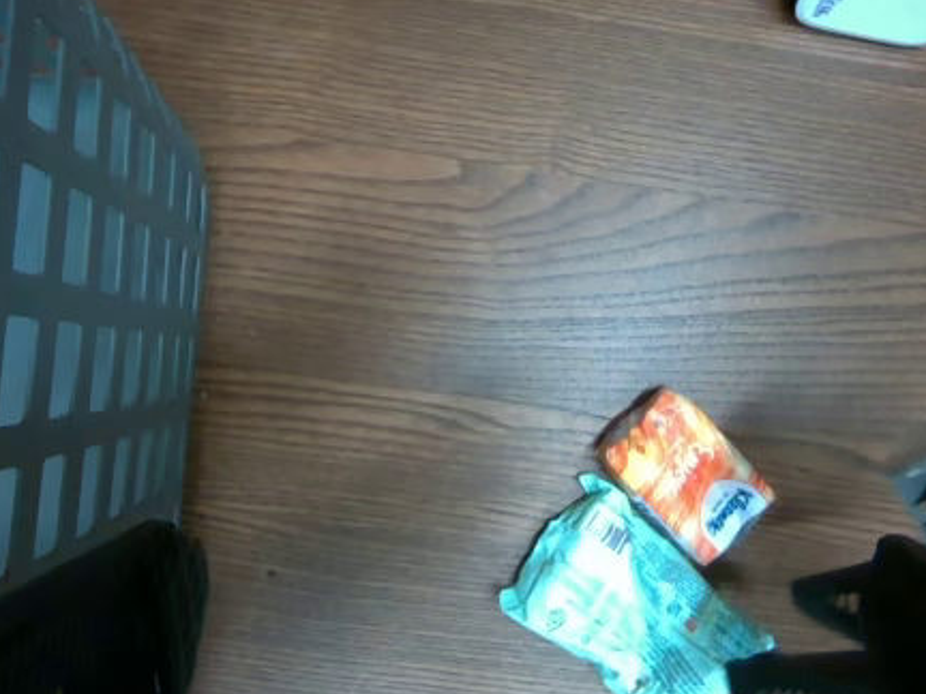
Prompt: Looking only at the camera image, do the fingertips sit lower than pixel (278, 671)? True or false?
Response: False.

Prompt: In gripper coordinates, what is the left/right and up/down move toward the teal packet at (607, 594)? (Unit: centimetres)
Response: In gripper coordinates, pointing the fingers straight at the teal packet at (607, 594) calls for a shift of 3.9 centimetres right and 19.5 centimetres down.

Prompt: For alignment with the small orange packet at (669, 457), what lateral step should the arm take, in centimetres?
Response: The sideways correction needed to align the end effector with the small orange packet at (669, 457) is 7.0 centimetres right.

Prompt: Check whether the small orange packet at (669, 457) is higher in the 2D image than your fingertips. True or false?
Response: True.

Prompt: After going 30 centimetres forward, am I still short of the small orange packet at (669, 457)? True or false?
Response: false

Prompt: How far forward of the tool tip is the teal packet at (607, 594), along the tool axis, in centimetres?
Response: Moving straight along its axis, the tool tip reaches the level of the teal packet at (607, 594) after 17.3 centimetres.

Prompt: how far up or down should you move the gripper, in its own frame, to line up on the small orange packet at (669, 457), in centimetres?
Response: In the tool frame, the vertical correction needed to align with the small orange packet at (669, 457) is 13.7 centimetres down.

